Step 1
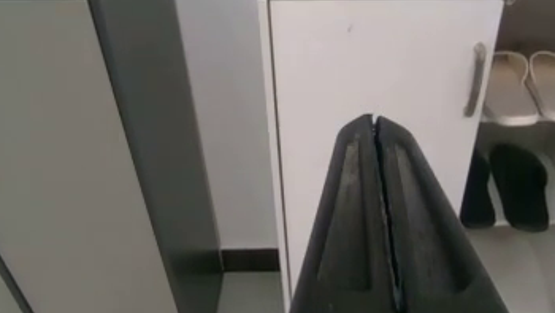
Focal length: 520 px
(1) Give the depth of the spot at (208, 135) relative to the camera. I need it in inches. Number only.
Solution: 39.6
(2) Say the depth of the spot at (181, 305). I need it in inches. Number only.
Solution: 34.9
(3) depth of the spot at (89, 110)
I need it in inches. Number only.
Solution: 25.6
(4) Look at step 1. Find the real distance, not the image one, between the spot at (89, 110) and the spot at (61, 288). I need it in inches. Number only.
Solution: 14.1
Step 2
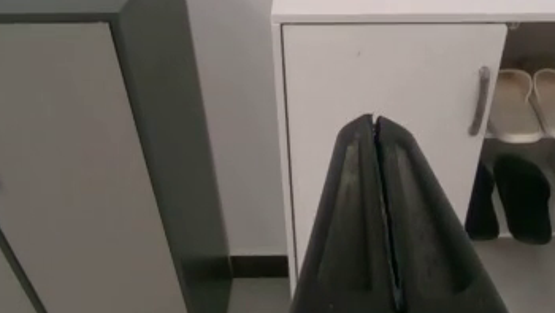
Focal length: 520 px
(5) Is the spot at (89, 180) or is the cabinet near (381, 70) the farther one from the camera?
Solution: spot at (89, 180)
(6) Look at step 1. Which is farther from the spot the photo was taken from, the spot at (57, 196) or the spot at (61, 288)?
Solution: spot at (61, 288)
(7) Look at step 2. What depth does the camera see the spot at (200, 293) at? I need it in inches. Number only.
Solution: 37.6
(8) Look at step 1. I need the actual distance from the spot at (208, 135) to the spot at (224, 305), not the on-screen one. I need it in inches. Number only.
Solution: 14.8
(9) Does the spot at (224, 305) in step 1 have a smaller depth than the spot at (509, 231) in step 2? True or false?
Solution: False
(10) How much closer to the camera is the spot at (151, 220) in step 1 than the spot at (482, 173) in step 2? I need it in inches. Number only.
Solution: 6.8
